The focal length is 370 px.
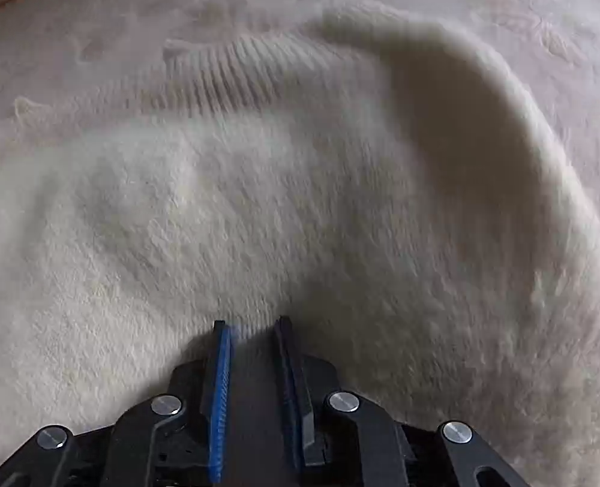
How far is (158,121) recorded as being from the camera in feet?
0.515

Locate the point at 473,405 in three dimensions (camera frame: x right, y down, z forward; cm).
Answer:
(5.1, 4.5, 9.1)

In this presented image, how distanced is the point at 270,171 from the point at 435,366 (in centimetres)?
8.6

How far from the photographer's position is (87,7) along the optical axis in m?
0.346

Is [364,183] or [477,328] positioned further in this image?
[364,183]

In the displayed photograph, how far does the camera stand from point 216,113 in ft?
0.498

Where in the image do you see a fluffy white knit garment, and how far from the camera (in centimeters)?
(245, 212), 12.9 centimeters

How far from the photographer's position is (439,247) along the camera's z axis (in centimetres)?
11.0

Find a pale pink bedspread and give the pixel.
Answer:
[575,20]

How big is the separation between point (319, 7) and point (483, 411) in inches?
10.61

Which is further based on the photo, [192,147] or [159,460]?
[192,147]

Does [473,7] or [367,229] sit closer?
[367,229]

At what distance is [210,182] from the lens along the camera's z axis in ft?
0.444

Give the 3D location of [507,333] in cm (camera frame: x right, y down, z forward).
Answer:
(6.1, 2.6, 9.5)

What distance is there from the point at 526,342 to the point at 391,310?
0.142 feet

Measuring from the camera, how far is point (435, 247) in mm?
110

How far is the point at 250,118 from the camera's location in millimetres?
147

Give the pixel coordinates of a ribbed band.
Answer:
[221,80]

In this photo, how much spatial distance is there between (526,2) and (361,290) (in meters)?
0.310

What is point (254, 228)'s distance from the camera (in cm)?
12.6
